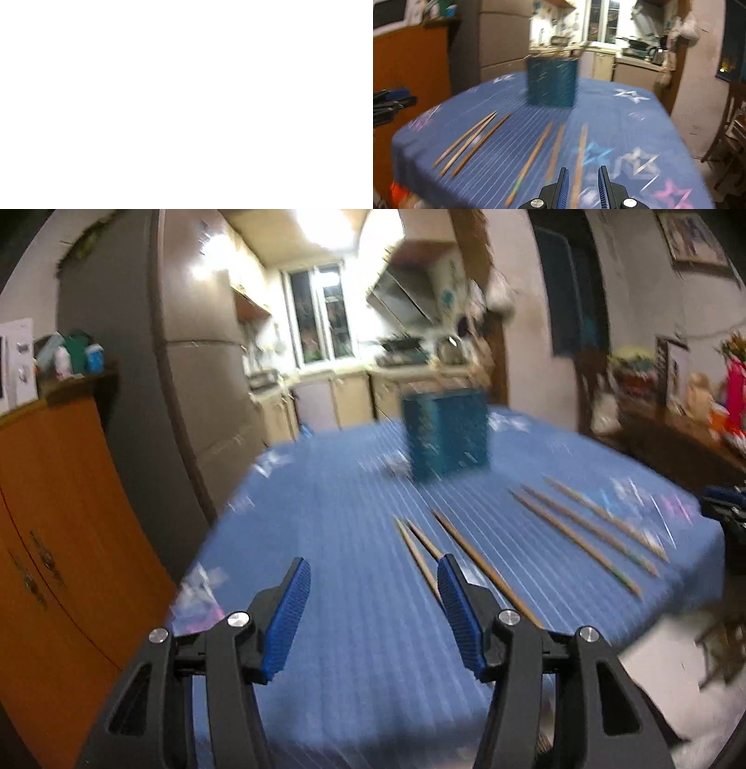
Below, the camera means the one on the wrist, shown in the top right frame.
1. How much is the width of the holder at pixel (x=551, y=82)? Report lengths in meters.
0.137 m.
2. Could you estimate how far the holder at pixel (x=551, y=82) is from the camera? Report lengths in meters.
0.423 m.
